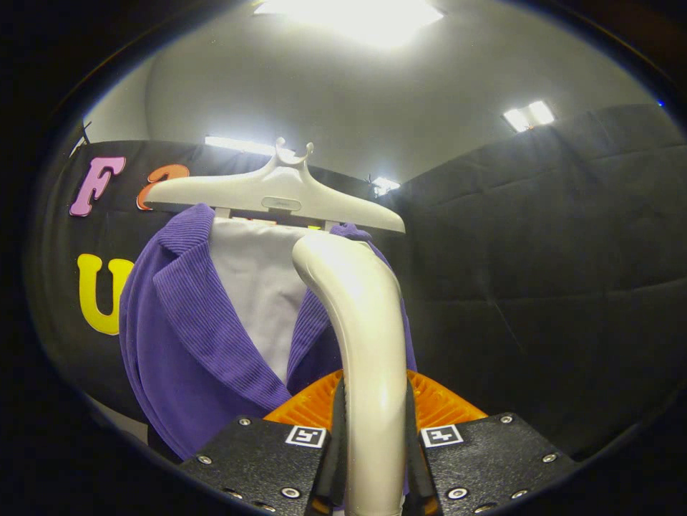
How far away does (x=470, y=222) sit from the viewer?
0.654m

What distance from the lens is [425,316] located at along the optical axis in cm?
72.2

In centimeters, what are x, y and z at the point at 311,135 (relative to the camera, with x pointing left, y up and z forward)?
(42.1, 164.7, 239.2)

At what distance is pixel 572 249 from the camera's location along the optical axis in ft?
1.163

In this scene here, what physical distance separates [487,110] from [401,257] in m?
2.281

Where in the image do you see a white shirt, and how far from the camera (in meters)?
(260, 294), 0.231 meters

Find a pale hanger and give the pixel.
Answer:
[275,193]

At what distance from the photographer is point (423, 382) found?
10.8 cm

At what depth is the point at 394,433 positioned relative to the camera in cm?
8.0

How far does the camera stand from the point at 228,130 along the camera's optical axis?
84.12 inches

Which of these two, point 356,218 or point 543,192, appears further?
point 543,192

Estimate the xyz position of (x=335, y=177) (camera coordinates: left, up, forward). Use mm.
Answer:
(49, 485, 1170)

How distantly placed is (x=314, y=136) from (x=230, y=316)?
2.810m

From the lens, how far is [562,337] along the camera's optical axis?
1.091 ft

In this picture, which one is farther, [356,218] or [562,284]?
[562,284]

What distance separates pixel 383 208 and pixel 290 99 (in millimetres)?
2310

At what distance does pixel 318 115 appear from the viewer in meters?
2.045

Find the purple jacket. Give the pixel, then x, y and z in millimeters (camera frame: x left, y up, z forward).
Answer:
(189,344), at (138, -82, 159)

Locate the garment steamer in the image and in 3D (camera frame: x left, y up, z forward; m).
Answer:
(368, 337), at (-0.012, -0.047, 0.115)

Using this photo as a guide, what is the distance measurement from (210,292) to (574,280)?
26.37 inches

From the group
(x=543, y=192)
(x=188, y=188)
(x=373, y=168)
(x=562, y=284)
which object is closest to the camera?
(x=188, y=188)
